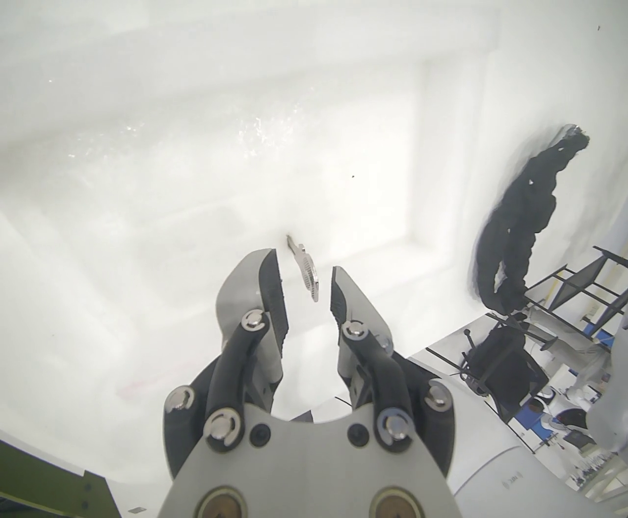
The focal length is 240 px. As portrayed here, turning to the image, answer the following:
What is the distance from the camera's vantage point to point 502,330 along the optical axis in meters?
1.68

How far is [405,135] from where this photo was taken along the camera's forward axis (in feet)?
0.54

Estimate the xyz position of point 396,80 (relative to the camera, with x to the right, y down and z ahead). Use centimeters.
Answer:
(5.4, -12.1, 14.3)

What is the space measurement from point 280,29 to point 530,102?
0.23 metres

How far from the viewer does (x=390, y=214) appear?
0.647ft

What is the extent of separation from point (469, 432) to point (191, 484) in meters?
0.55

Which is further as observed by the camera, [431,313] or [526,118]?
[431,313]

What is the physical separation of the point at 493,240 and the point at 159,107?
13.08 inches

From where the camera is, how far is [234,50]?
0.351ft

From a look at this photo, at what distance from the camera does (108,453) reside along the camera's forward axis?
0.723 feet

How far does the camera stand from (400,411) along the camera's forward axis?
62mm

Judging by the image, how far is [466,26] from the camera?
0.14 meters

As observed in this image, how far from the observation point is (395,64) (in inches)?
5.43

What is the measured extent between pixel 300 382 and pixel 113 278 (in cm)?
22.1

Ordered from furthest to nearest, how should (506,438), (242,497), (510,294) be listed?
(506,438)
(510,294)
(242,497)

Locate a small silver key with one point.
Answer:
(306, 269)

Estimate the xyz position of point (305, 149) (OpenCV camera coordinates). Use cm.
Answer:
(-0.3, -7.5, 14.4)

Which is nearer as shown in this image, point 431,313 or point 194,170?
point 194,170
